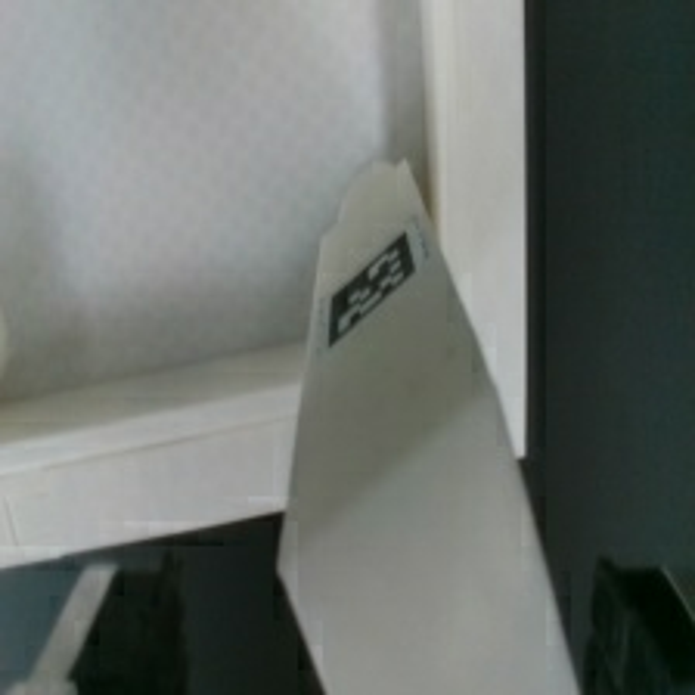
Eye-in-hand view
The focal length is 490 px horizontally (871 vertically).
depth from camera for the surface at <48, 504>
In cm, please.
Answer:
18.1 centimeters.
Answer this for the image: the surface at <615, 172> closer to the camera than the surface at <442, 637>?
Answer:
No.
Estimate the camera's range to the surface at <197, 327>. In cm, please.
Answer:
19.4 centimeters.
